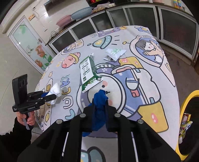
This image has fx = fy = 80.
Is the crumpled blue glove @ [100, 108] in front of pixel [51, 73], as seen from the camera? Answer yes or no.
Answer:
yes
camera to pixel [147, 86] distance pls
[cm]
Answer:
17.7 cm or so.
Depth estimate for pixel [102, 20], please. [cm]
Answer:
Approximately 130.9 cm.
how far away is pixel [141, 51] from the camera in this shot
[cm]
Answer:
Close to 25.5 cm.
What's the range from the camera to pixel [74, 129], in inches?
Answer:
It's about 2.2 in away.
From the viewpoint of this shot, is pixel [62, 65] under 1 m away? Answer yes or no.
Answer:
yes
